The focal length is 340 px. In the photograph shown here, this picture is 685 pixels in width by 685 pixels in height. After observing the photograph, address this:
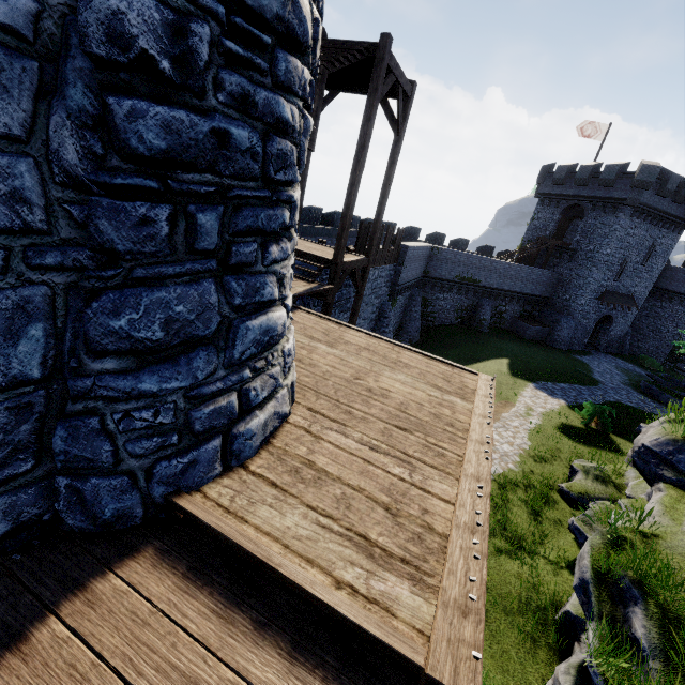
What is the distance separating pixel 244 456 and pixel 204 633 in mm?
1272

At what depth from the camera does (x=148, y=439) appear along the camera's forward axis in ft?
8.05

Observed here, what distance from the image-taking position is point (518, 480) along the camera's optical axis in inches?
508

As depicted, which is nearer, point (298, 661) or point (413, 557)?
point (298, 661)

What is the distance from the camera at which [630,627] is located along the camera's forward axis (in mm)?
5598

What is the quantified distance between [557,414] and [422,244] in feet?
48.2

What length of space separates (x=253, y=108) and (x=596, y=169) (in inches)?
1651

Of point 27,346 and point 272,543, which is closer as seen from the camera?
point 27,346

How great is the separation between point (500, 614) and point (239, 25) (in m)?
11.3

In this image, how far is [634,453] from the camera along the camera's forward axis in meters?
9.82

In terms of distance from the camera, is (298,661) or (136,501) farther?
(136,501)

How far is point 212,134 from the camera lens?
87.5 inches

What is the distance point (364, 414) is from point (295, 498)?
1.60 meters

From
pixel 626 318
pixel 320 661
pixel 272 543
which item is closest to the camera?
pixel 320 661

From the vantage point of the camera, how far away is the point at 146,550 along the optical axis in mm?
2367

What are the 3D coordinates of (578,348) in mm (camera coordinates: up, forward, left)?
(-614, 35750, -24634)

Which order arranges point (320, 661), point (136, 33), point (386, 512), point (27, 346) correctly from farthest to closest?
point (386, 512) > point (320, 661) > point (27, 346) > point (136, 33)

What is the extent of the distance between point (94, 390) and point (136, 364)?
11.1 inches

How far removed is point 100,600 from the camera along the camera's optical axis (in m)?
2.05

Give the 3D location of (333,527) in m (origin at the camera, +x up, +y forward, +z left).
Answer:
(-1.45, 2.69, 0.07)

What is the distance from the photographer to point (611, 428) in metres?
18.9

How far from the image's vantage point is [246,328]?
3.08m

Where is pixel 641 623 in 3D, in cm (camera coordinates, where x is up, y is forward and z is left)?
(-453, 553, -483)
